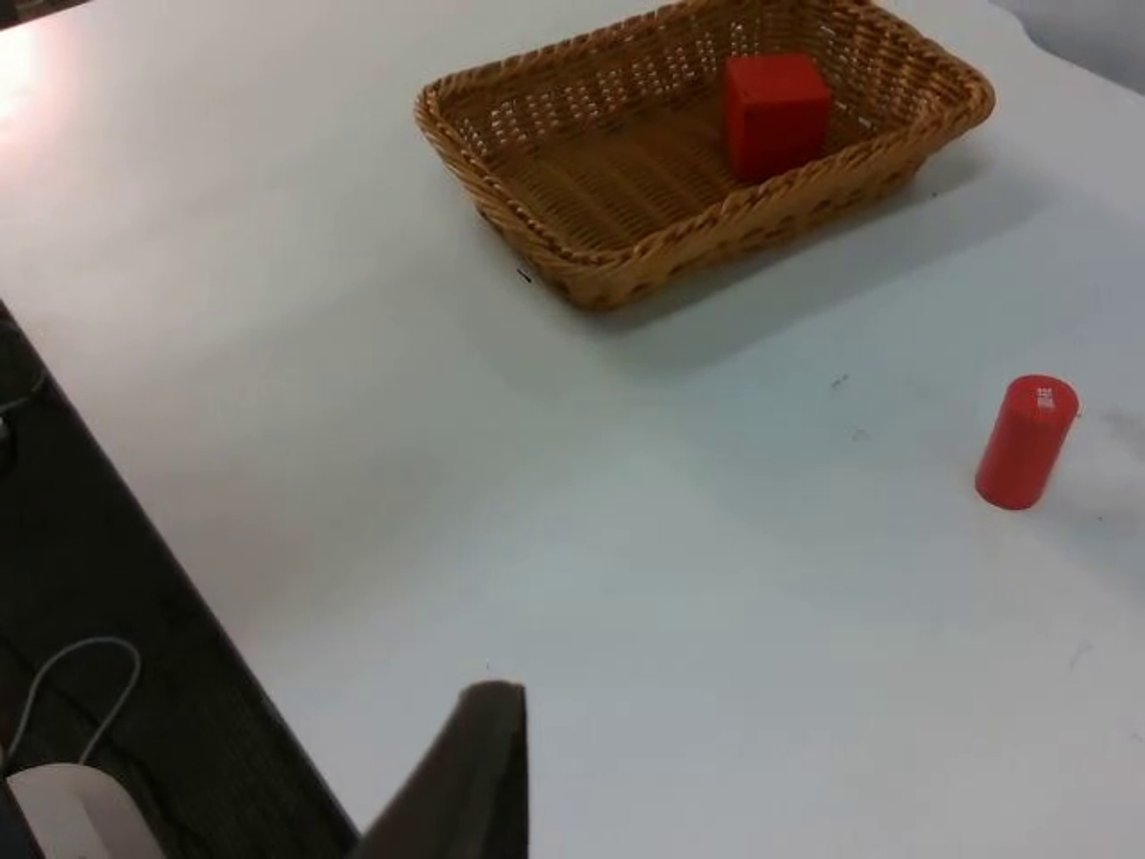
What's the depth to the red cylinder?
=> about 45.5 cm
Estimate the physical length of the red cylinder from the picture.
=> about 6.4 cm
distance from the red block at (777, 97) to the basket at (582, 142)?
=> about 12.7 cm
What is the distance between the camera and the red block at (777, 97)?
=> about 61.1 cm
